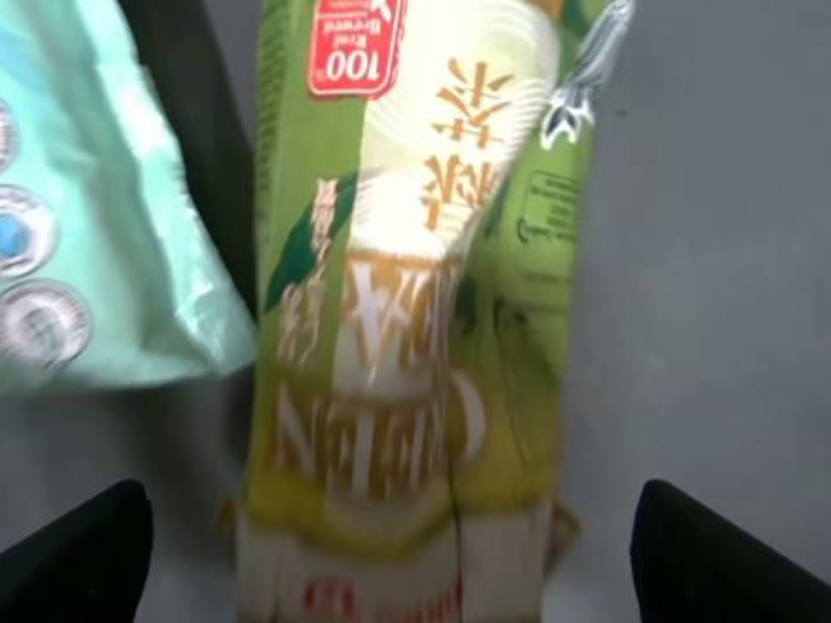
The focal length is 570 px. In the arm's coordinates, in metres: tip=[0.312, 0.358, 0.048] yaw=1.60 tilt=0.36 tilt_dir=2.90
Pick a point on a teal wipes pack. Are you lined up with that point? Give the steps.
Teal wipes pack: pixel (26, 278)
Spot straight below the gripper: (376, 513)
Offset right in the image ~ -0.055 m
Offset up in the image ~ 0.040 m
Image right, in the arm's axes = (cos(yaw), sin(yaw)) = (cos(1.60), sin(1.60)) = (-0.029, 1.000)
Image up, in the arm's axes = (-sin(yaw), cos(yaw)) = (-1.000, -0.029)
Move = offset right * image right + offset up * image up = -0.055 * (-0.029, 1.000) + 0.040 * (-1.000, -0.029) = (-0.038, -0.056) m
New position = tip + move = (0.312, 0.358) + (-0.038, -0.056) = (0.274, 0.302) m
Length of the move = sqrt((-0.038)**2 + (-0.056)**2) = 0.068 m
Lined up (within 0.02 m)? 0.068 >= 0.02, so no
